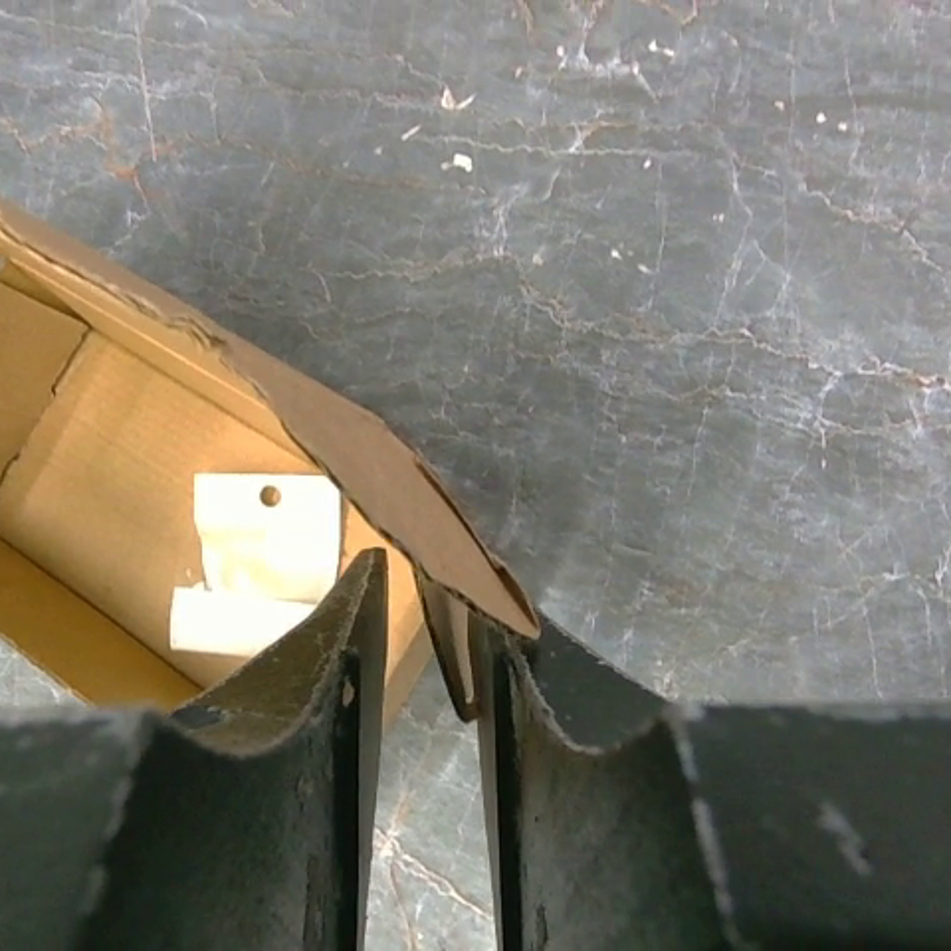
(1) To put the small white paper slip at (270,529) where the plain brown cardboard paper box at (28,484) is, should it go right or left in the photo?
Solution: left
(2) Would the fingertips undershoot the plain brown cardboard paper box at (28,484) if the gripper advanced 4 cm?
Solution: yep
